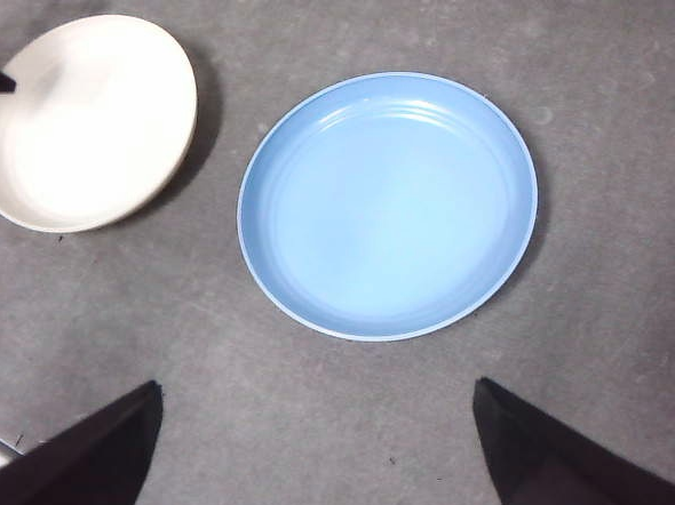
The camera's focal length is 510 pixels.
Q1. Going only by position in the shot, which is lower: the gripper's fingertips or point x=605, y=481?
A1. Point x=605, y=481.

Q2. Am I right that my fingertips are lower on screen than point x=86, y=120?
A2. Yes.

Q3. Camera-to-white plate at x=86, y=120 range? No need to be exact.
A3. 0.45 m.

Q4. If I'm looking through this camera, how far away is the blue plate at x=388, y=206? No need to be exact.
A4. 0.37 m.

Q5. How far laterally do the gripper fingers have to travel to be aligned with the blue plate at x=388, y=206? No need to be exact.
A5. Right: 0.05 m.

